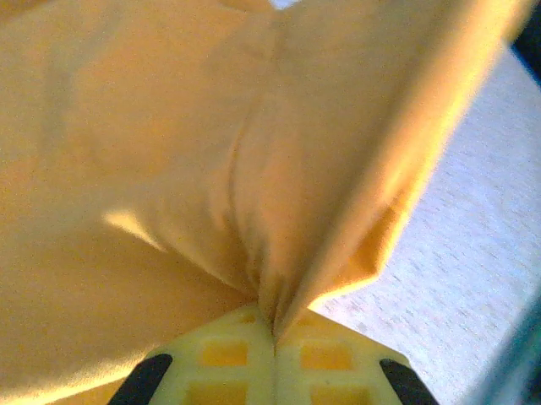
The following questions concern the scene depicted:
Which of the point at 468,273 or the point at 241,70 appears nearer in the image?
the point at 241,70

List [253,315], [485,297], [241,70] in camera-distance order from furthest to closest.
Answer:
[485,297]
[241,70]
[253,315]

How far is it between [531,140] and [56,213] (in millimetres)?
529

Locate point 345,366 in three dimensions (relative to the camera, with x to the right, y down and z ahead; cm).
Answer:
(1.5, 3.3, 6.6)

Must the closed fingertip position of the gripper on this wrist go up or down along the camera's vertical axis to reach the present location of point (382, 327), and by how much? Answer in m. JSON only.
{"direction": "down", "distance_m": 0.064}

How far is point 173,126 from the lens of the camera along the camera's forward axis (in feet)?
0.694

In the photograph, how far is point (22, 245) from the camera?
16.6 centimetres

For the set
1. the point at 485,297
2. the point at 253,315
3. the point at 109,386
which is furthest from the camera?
the point at 485,297

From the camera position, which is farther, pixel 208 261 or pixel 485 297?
pixel 485 297

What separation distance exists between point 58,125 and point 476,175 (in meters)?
0.391

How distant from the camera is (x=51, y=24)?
216mm

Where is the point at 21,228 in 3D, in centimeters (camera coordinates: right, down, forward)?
(-13.0, 1.4, 17.0)

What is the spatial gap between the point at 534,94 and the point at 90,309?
60.2 centimetres

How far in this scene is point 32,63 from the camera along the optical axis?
205 millimetres

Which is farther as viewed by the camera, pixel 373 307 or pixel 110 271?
pixel 373 307

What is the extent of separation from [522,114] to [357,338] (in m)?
0.514

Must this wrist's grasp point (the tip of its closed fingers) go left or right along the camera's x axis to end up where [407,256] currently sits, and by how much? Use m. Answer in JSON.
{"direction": "right", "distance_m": 0.118}

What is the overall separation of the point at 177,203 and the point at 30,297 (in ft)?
0.272

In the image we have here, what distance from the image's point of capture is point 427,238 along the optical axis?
303mm

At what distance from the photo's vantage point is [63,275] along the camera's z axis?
0.165 m

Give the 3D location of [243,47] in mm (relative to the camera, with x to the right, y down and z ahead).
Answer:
(-20, -118, 250)

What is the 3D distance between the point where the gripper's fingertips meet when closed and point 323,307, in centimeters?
16.0

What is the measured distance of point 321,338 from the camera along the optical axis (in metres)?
0.071

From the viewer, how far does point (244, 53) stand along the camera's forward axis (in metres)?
0.248

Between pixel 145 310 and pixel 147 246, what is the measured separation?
0.033 metres

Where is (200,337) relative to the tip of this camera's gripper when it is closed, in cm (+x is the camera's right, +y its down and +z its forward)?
(-1.6, -0.5, -2.2)

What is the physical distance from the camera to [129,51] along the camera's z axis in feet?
0.722
